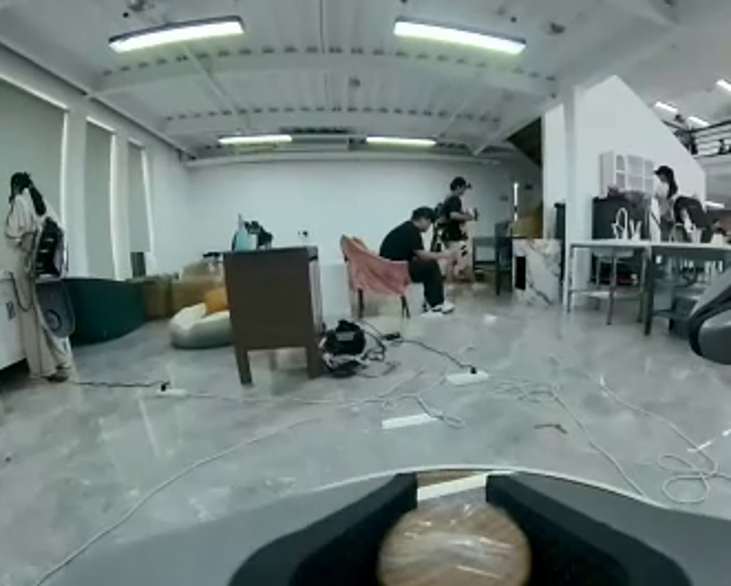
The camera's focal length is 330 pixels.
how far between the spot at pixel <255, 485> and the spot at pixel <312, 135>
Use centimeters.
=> Looks like 538.2 centimeters.
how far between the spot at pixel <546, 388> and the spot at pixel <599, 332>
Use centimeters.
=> Looks like 132.7 centimeters.
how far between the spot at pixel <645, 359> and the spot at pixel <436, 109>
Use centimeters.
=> Looks like 462.0 centimeters.
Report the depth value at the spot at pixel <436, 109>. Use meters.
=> That's 4.799 meters.
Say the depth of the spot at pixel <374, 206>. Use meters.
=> 5.601 meters from the camera.
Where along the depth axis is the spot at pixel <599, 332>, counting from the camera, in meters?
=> About 2.335 meters.
